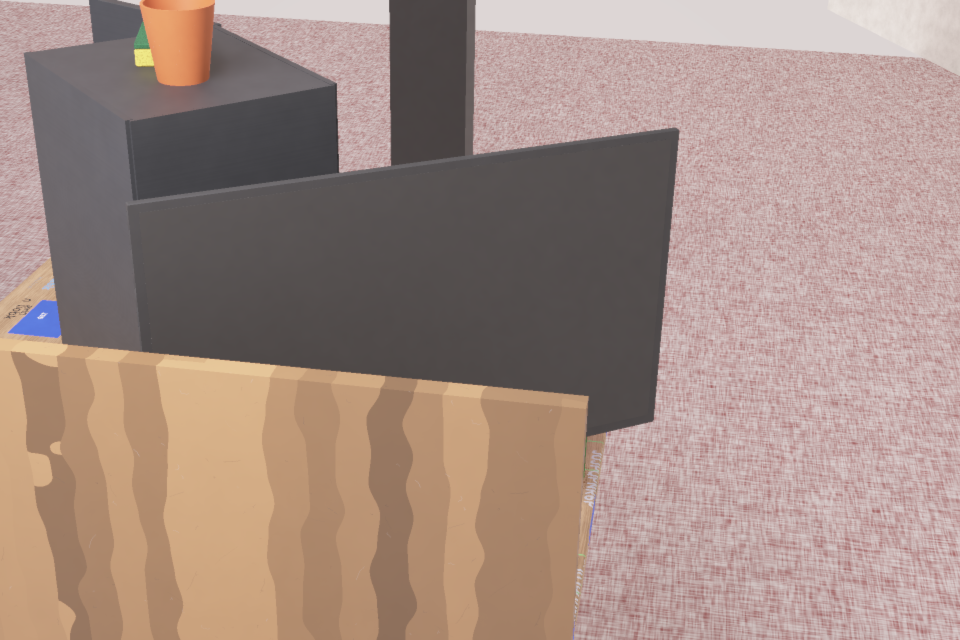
In camera coordinates, the cup at (x=179, y=39) has a depth of 4.5 ft.
Relative to the camera, the point at (x=37, y=7) sits at a depth of 20.8 ft.
Comparing the point at (x=534, y=201) with the point at (x=862, y=338), the object at greater depth is the point at (x=862, y=338).
From where the picture was taken, the point at (x=745, y=251) is about 12.9 ft away.
Measured point to point, the point at (x=745, y=251) and the cup at (x=179, y=39) are 9.2 ft apart.
The point at (x=37, y=7) and the point at (x=534, y=201) sit about 18.4 ft from each other.
Weighing the point at (x=610, y=248) against the point at (x=673, y=449) for camera distance, the nearer is the point at (x=610, y=248).
Straight-line distance, the point at (x=485, y=630) to the point at (x=673, y=449): 6.1 ft.
